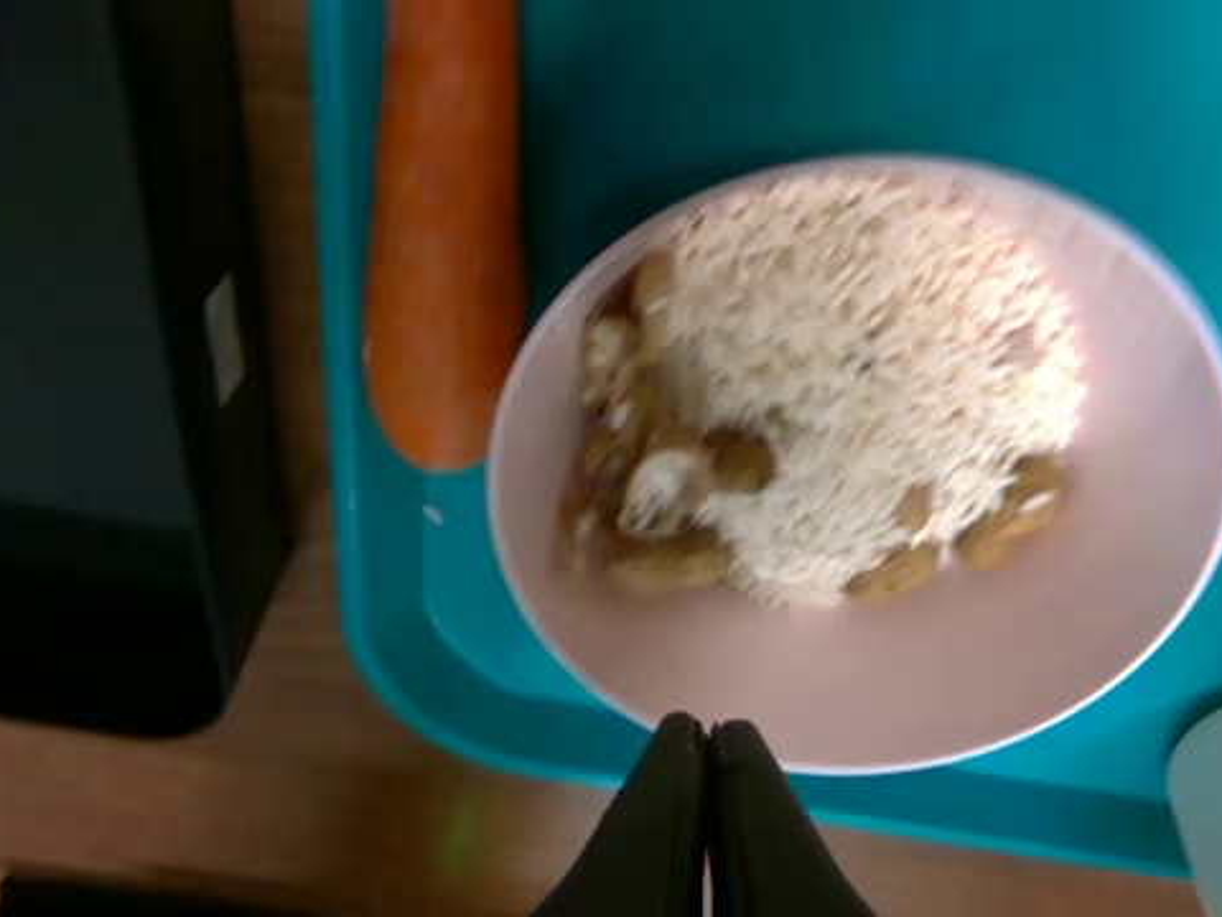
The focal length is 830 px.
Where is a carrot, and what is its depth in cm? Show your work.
Position in the image: (444, 314)
Endpoints: (372, 234), (518, 234)
Size in pixels = 518 - 372 = 146 px
Physical size: about 2.4 cm
Distance from the camera = focal length * physical size / size in pixels = 830 * 2.4 / 146 = 13.6 cm
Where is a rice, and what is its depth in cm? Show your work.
Position in the image: (869, 309)
Endpoints: (688, 420), (1071, 329)
Size in pixels = sqrt((1071 - 688)^2 + (420 - 329)^2) = 394 px
Physical size: about 7.0 cm
Distance from the camera = focal length * physical size / size in pixels = 830 * 7.0 / 394 = 14.7 cm
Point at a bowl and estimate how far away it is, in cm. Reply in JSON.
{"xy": [902, 683], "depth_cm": 17.5}
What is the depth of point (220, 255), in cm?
15.0
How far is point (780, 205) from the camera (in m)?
0.133
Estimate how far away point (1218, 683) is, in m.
0.212
